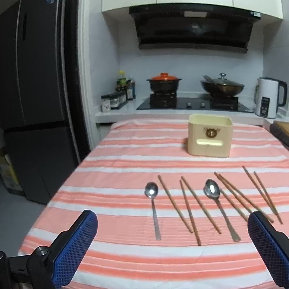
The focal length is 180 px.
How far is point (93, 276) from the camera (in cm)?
25.6
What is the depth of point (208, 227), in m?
0.37
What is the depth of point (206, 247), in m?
0.32
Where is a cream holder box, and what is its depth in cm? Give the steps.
Pixel: (209, 139)
Edges: (188, 134), (232, 137)
Size in the image = sqrt((232 - 188)^2 + (137 - 134)^2) = 44 px
Real size ≈ 16.0 cm
Depth = focal length * real size / size in the image = 180 * 16.0 / 44 = 65.5 cm
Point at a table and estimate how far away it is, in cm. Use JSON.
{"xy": [120, 154], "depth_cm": 67.0}
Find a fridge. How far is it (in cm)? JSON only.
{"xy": [27, 114], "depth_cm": 96.4}
